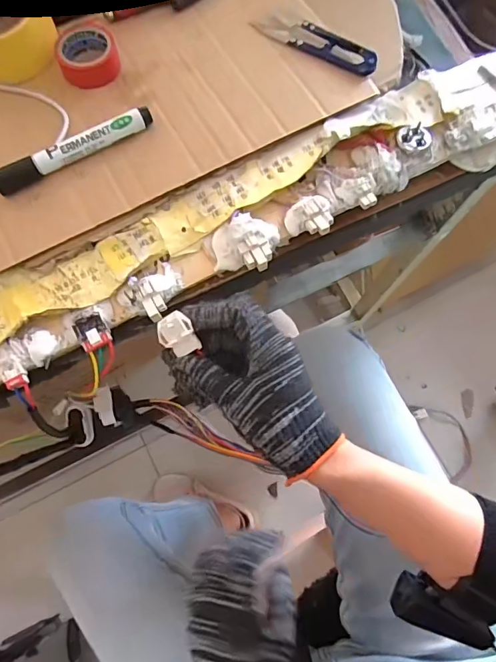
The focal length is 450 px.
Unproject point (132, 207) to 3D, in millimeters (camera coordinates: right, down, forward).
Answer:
(-89, -96, 348)

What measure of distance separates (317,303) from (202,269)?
83.7 centimetres

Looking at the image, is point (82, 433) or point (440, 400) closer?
point (82, 433)

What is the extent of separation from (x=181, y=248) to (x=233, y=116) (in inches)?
4.73

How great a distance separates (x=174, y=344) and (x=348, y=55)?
29.0 centimetres

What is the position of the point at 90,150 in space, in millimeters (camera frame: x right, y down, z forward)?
(-124, -141, 353)

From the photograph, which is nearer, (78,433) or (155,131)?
(155,131)

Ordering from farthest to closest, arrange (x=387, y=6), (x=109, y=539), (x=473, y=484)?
(x=473, y=484) > (x=109, y=539) > (x=387, y=6)

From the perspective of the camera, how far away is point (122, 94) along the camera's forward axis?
38.1 cm

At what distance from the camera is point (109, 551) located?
1.764 ft

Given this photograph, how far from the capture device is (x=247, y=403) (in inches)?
12.13

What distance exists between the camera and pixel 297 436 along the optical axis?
29.9 cm

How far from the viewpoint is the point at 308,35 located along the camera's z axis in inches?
15.54

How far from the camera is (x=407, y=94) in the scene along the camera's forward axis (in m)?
0.387

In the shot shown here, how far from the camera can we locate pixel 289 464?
301mm

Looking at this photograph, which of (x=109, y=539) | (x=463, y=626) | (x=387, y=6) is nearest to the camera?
(x=463, y=626)

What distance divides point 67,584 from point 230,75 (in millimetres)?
596

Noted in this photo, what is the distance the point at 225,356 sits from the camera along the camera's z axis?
349mm

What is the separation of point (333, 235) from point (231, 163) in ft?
0.356

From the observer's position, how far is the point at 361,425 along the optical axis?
0.469 metres

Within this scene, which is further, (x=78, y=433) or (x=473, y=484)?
(x=473, y=484)

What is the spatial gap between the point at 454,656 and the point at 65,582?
1.449 ft

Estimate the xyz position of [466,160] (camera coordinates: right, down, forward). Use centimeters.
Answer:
(19.3, -15.0, 39.7)
